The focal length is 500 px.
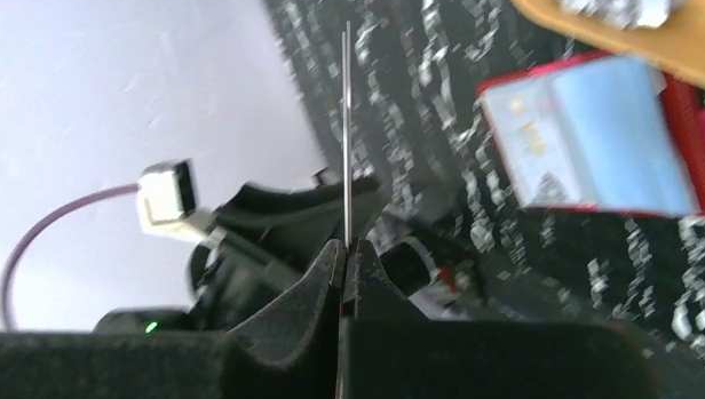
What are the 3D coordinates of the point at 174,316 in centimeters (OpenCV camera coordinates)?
(-12.3, 8.1, 35.1)

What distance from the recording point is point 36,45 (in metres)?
0.634

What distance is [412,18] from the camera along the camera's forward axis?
16.17 inches

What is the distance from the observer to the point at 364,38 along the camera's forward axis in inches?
19.65

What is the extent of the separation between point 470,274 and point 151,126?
49.2cm

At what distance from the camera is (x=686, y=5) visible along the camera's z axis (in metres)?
0.217

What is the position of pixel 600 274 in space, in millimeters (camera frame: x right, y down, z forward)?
(185, 56, 363)

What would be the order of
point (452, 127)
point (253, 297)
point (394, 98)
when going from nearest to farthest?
1. point (253, 297)
2. point (452, 127)
3. point (394, 98)

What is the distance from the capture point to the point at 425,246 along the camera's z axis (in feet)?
2.006

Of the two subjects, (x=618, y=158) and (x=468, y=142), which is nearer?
(x=618, y=158)

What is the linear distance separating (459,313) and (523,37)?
40.3 cm

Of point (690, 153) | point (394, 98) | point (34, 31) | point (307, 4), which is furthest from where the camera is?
point (34, 31)

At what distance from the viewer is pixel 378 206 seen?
0.357 metres

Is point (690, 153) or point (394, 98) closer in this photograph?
point (690, 153)

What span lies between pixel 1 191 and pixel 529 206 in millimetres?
653

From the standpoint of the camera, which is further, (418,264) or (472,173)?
(418,264)

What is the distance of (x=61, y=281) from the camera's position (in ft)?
2.345

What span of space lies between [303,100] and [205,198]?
218 mm

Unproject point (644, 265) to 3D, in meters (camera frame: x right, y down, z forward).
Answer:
(0.194, 0.044, 0.320)

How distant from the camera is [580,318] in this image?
0.411 meters

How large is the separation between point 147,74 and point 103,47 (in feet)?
0.204

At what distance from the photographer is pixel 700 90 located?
23.4cm

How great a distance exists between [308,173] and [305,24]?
11.81 inches
